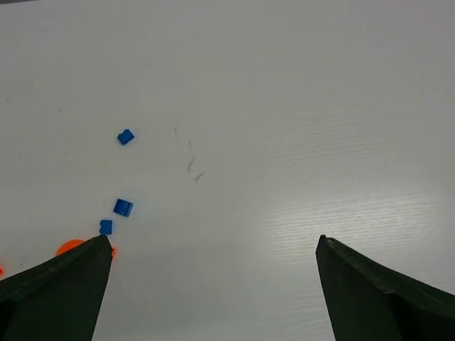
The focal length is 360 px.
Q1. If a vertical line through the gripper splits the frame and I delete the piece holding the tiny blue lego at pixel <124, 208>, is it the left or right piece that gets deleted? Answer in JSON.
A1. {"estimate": "left"}

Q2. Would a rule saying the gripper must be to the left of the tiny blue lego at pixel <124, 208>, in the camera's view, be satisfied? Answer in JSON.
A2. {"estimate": "no"}

